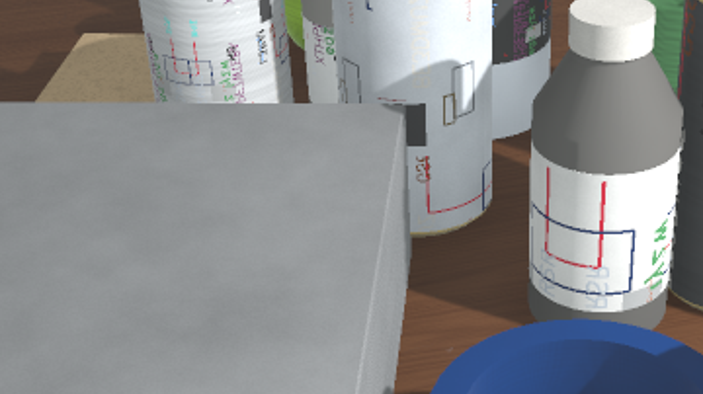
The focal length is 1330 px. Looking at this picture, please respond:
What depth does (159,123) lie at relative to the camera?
0.53 metres

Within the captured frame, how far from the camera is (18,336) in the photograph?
411mm

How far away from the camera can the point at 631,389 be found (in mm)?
435

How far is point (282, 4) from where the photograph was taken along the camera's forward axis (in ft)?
1.87

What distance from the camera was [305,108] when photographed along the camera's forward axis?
531 millimetres
